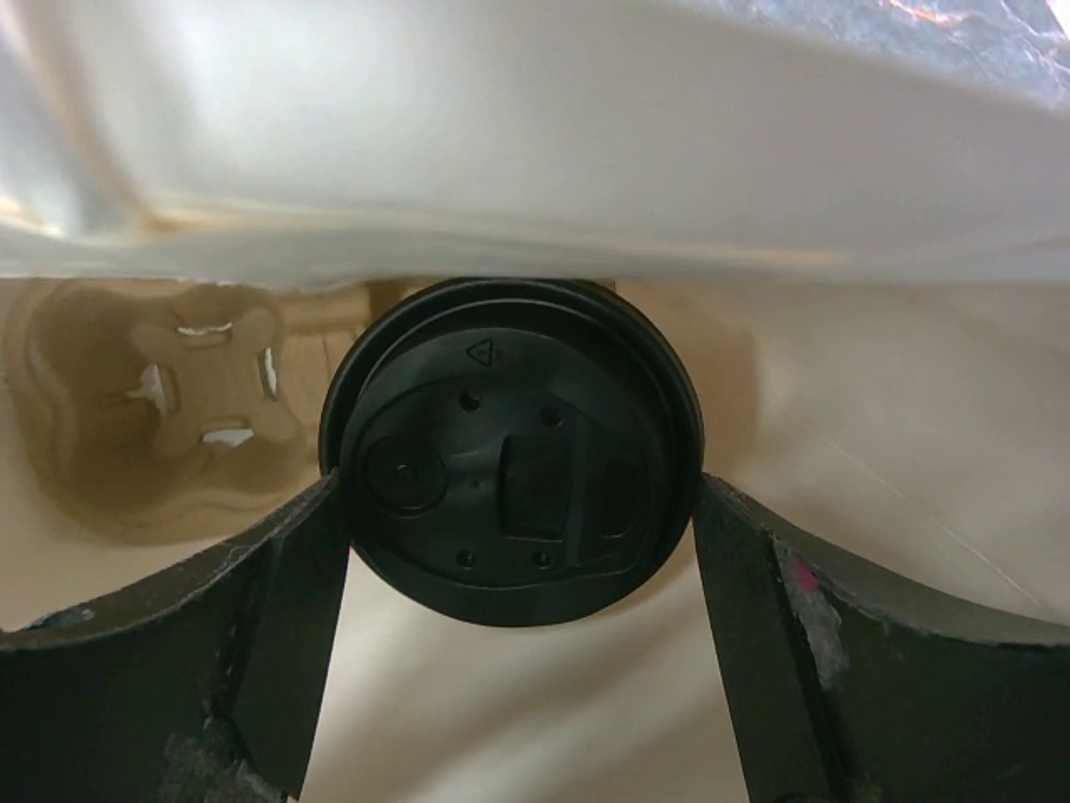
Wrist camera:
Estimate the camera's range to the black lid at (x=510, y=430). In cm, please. 14.0 centimetres
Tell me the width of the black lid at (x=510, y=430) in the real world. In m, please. 0.087 metres
